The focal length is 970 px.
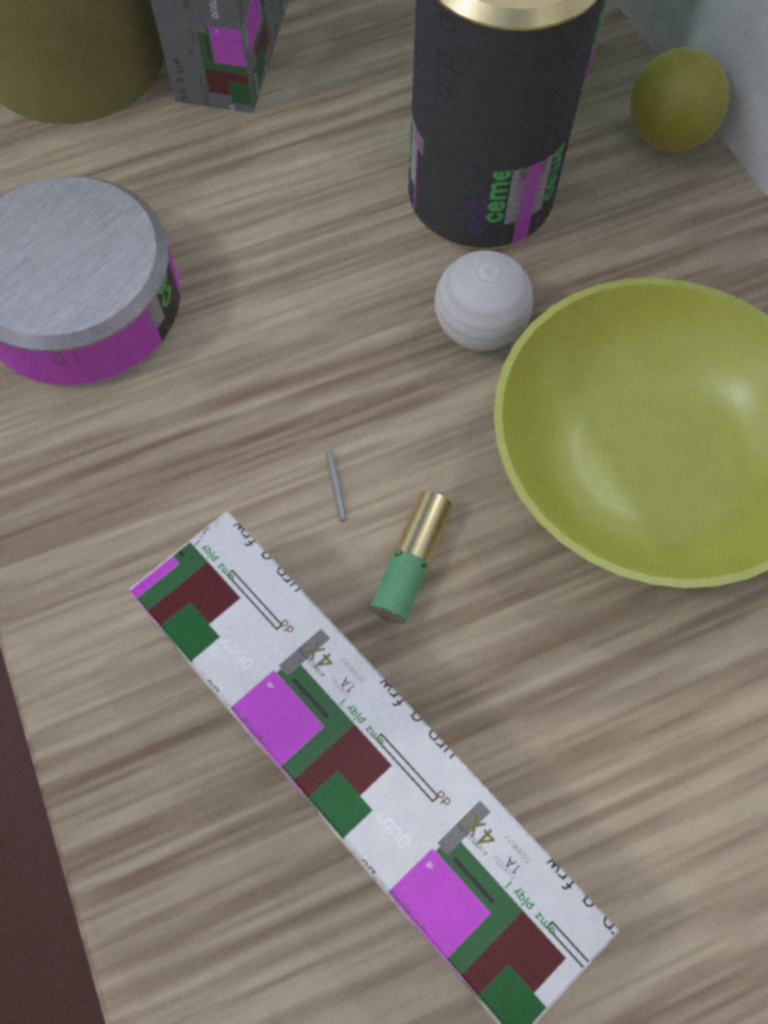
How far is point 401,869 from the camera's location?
0.290 meters

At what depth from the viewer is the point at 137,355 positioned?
1.292 feet

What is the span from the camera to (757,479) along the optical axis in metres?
0.376

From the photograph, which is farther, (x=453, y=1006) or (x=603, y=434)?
(x=603, y=434)

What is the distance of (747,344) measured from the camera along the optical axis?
1.258 feet

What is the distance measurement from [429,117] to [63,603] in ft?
0.760

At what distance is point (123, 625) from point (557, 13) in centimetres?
26.1

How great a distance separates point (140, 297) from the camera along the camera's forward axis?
376 millimetres

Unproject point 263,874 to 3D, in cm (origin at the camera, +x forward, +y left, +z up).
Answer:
(32.6, 4.1, -12.2)

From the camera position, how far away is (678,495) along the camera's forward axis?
0.377 m

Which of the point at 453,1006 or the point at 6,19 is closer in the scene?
the point at 453,1006

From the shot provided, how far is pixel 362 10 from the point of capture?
484mm

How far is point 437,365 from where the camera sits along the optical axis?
0.404 m

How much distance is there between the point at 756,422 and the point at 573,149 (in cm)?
16.1

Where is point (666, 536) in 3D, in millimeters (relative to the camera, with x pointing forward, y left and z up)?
(370, -108, -9)

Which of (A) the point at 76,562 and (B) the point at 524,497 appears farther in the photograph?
(A) the point at 76,562

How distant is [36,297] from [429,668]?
0.208 m
